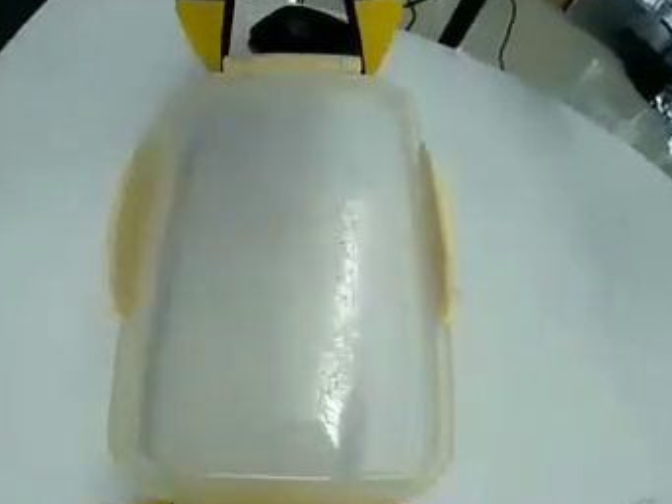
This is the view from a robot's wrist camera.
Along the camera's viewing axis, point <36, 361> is 6.3 in out.
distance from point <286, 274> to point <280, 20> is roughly 8.8 in
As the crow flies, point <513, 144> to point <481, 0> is 14.3 in.
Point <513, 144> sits 14.0 in from the camera.
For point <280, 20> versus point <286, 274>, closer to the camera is point <286, 274>.
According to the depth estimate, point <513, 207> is 12.3 in from the camera.
